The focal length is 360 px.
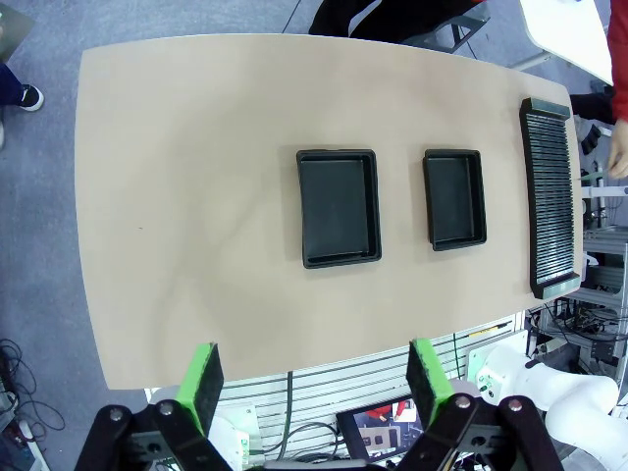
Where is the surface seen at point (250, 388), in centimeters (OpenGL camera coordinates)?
(-14.0, -32.5, -72.0)

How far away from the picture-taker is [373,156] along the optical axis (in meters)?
0.585

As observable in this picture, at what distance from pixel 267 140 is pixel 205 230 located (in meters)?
0.176

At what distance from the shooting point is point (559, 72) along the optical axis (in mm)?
1980

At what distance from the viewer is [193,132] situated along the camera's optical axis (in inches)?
20.75

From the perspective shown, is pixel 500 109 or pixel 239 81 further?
pixel 500 109

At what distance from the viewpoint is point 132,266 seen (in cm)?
51.5

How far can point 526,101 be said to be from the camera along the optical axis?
2.251 ft

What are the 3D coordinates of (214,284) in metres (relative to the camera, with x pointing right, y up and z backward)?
(-0.162, -0.072, -0.555)

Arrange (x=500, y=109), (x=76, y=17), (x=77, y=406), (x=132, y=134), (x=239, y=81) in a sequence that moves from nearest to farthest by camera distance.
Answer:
(x=132, y=134) < (x=239, y=81) < (x=500, y=109) < (x=76, y=17) < (x=77, y=406)

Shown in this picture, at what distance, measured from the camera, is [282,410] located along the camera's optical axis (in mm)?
744

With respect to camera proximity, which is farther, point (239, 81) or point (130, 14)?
point (130, 14)

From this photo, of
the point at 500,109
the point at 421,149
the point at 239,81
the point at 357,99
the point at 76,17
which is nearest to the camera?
the point at 239,81

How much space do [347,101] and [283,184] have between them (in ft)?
0.631

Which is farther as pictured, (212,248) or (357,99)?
(357,99)

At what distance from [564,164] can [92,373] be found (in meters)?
1.917

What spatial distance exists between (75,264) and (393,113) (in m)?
1.357

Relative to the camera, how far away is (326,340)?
61.5 cm

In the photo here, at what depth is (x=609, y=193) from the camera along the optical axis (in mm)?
1314

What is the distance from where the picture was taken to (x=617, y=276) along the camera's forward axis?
163.3cm

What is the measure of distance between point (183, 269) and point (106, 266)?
131 mm

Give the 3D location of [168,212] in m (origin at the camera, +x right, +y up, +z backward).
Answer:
(-0.231, 0.043, -0.526)

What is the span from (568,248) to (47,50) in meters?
2.087
